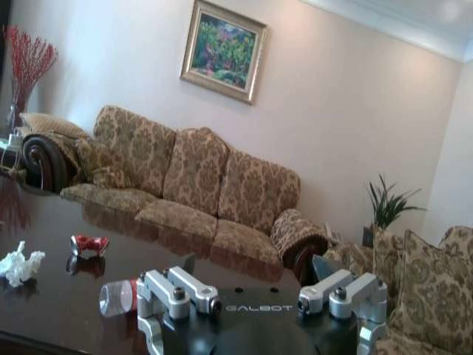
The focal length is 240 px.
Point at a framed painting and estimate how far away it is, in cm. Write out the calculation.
Position in the image: (225, 41)
Opposite edges: (187, 44), (261, 58)
Apparent span = √((261 − 187)² + (58 − 44)²) = 75 px
Physical span ≈ 79.3 cm
Depth = focal length × physical span / apparent span = 240 × 79.3 / 75 = 253.8 cm
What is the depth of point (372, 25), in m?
2.62
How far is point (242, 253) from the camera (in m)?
1.70
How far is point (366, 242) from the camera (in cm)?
248.6
